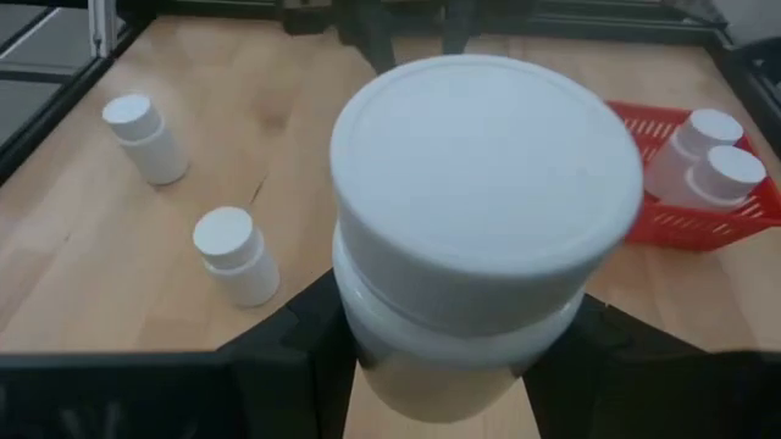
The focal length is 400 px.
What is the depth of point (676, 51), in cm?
50.0
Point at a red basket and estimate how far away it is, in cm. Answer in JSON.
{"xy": [676, 227], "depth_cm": 29.0}
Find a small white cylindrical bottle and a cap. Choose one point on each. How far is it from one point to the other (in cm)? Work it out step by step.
Small white cylindrical bottle: pixel (239, 262), depth ≈ 24.6 cm
Cap: pixel (131, 116), depth ≈ 30.5 cm
Gap in the image plane ≈ 15.2 cm
Depth gap = 30.5 − 24.6 = 5.9 cm
Distance = √(gap in the image plane² + depth gap²) = √(15.2² + 5.9²) = 16.3 cm
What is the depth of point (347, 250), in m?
0.062
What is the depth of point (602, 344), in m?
0.061
